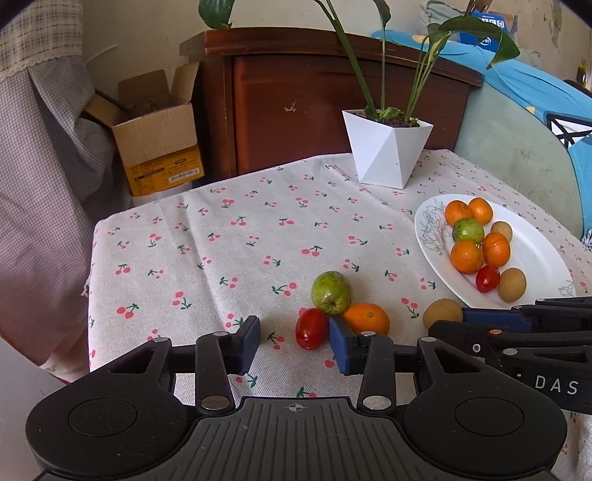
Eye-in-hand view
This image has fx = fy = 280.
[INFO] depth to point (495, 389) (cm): 5.2
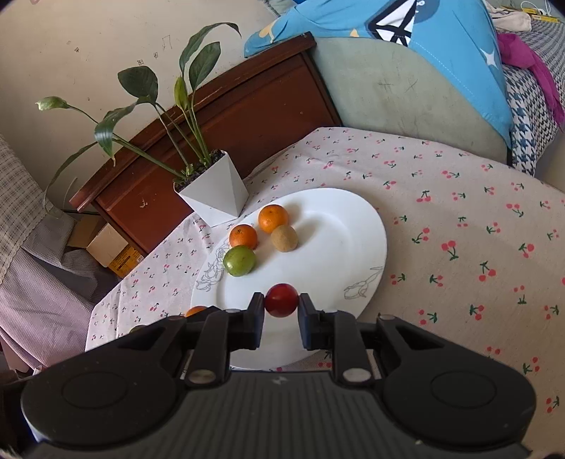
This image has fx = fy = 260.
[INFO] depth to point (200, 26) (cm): 56.8
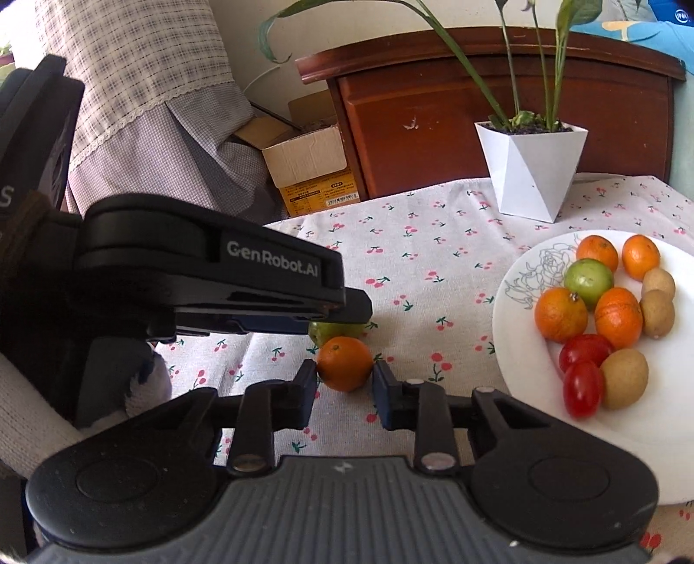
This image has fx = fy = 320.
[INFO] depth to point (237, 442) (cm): 6.3
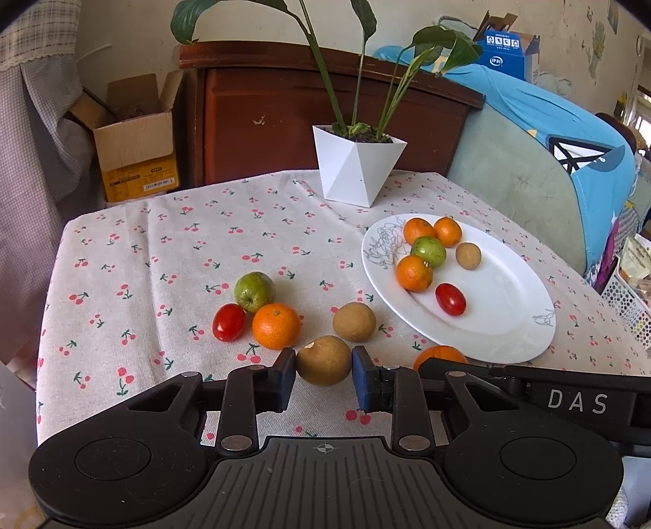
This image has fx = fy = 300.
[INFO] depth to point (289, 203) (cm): 33.6
